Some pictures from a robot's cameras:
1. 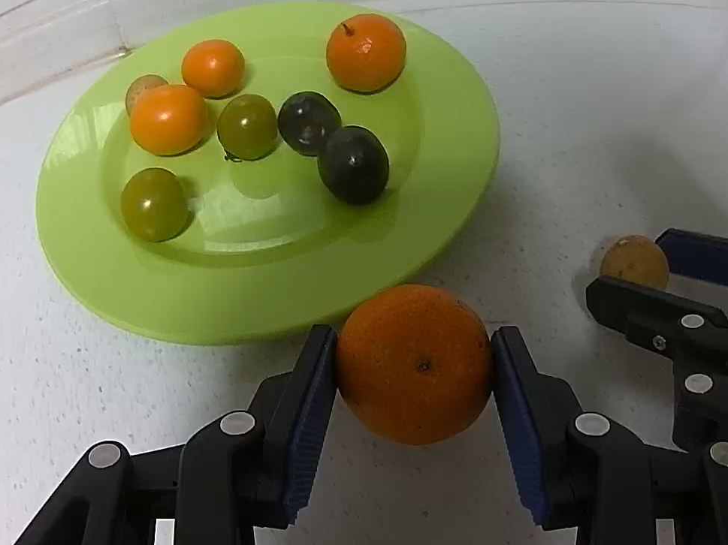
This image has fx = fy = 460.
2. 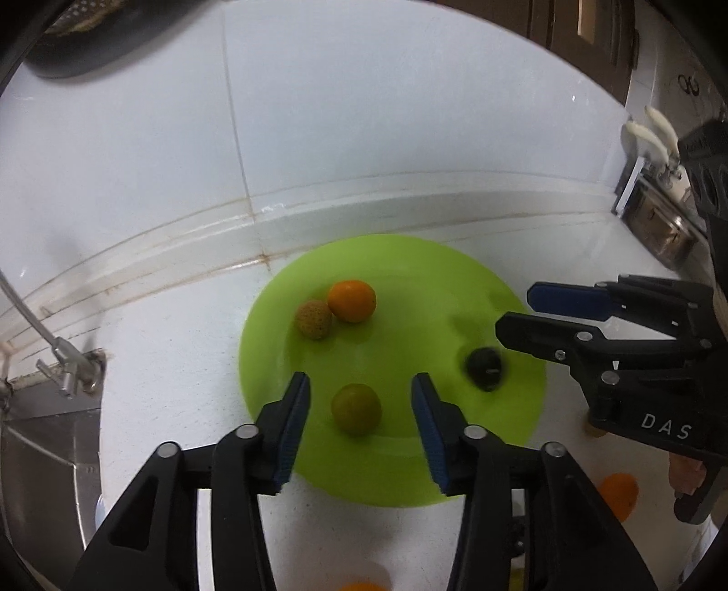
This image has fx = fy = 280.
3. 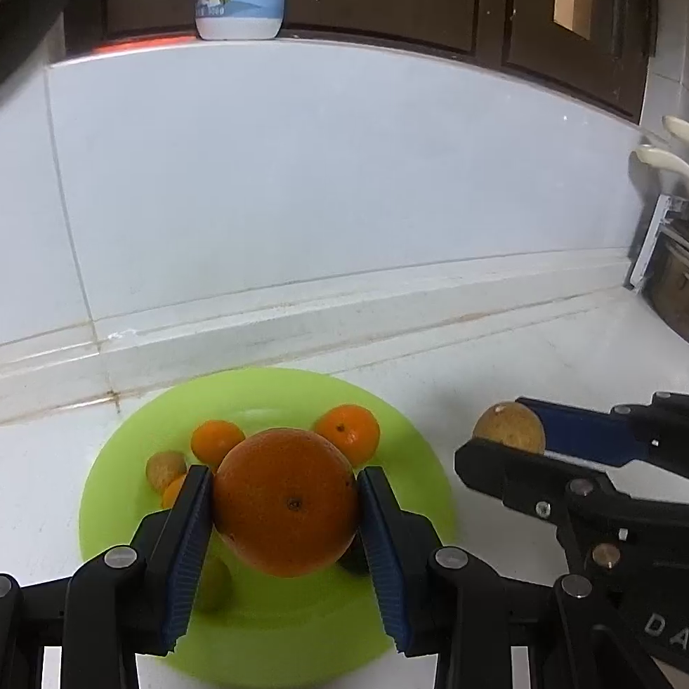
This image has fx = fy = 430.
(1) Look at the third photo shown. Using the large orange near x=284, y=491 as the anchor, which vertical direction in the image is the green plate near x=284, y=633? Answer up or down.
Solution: Down
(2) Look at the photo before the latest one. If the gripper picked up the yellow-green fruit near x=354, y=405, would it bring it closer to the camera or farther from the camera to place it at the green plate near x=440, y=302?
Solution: Farther
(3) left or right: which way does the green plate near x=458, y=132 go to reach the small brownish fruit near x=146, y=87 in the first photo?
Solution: Left
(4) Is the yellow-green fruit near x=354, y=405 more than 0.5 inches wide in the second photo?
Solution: Yes
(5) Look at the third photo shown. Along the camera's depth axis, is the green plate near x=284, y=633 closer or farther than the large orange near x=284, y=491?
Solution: Farther
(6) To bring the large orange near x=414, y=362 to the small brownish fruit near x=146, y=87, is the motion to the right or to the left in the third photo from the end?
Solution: Left
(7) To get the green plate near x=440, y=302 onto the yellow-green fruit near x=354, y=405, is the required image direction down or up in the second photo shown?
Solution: Down
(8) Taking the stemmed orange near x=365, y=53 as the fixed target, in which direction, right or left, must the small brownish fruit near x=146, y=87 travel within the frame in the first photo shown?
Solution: Right
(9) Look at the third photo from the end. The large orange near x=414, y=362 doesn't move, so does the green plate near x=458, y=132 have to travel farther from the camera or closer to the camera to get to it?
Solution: Closer
